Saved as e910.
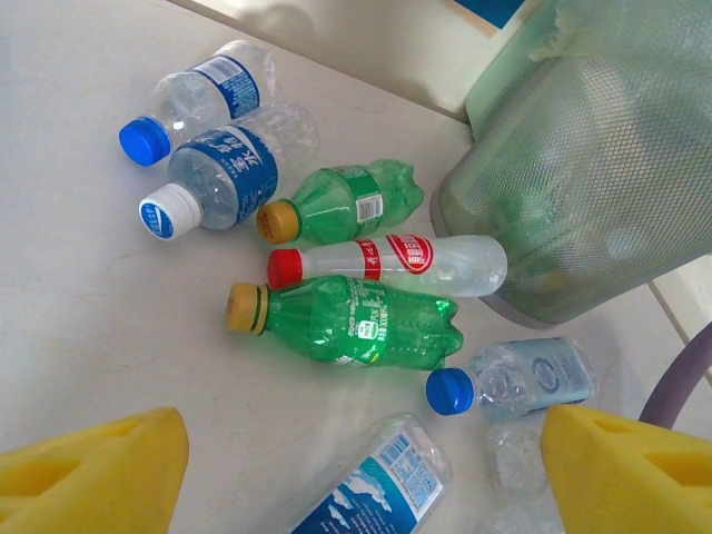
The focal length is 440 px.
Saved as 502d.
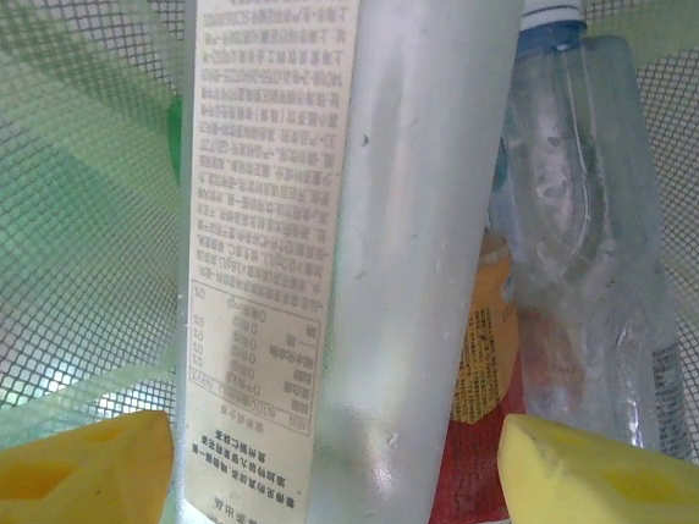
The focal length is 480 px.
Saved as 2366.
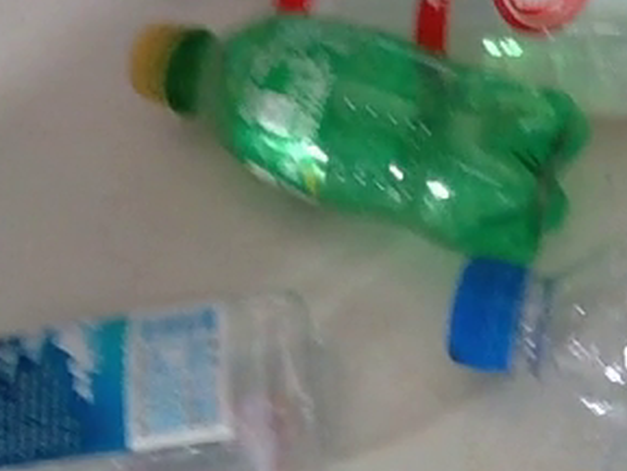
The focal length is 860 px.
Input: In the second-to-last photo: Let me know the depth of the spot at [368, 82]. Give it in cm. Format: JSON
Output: {"result_cm": 6.8}
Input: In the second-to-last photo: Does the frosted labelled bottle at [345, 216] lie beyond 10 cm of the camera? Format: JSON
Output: {"result": false}
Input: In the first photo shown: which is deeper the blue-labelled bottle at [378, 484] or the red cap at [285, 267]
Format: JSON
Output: {"result": "red cap"}
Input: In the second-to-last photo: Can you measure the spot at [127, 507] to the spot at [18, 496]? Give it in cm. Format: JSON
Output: {"result_cm": 1.6}
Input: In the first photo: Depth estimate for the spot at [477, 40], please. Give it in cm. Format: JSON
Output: {"result_cm": 58.8}
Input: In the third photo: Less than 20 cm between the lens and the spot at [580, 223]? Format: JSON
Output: {"result": false}
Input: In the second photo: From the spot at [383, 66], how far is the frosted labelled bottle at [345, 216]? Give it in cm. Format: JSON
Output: {"result_cm": 2.2}
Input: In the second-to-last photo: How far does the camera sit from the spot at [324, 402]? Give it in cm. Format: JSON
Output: {"result_cm": 7.8}
